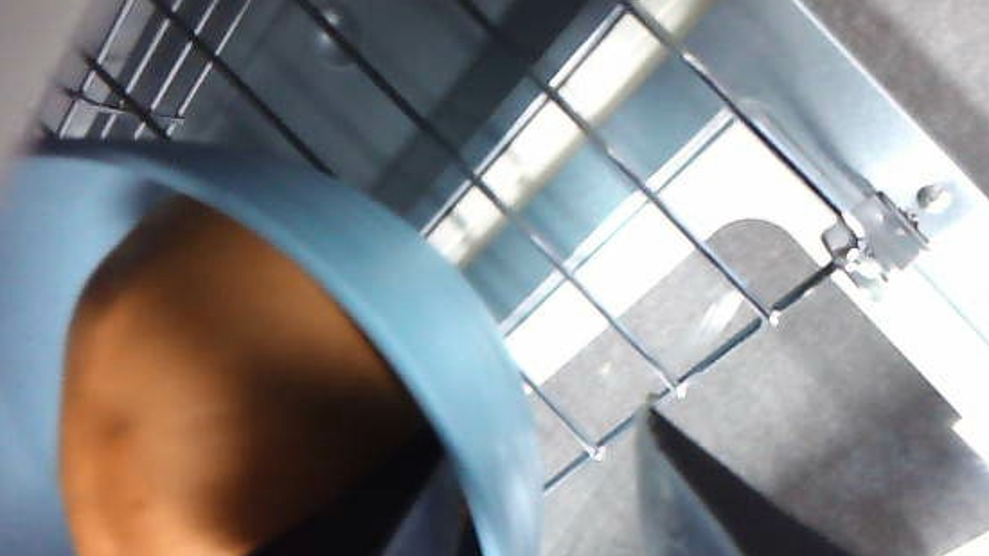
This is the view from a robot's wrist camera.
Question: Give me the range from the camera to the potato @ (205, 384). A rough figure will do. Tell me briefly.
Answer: The distance from the camera to the potato @ (205, 384) is 0.11m.

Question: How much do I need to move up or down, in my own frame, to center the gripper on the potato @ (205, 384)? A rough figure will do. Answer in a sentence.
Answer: Looking through the wrist camera, the vertical separation between the gripper's forward line and the potato @ (205, 384) is 0.02m up.

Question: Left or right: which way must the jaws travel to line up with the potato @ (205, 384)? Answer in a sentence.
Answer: With respect to the fingers, the potato @ (205, 384) is located on the left.

